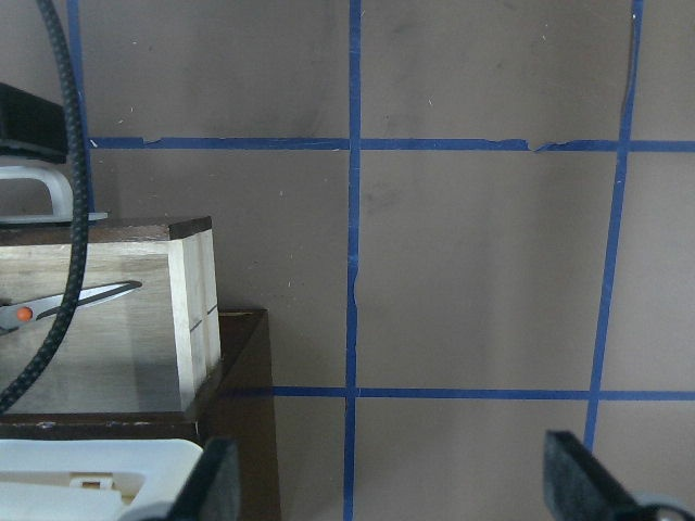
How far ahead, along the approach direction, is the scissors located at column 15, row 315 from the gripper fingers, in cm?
About 19.4cm.
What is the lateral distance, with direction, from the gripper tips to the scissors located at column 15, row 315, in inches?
9.9in left.
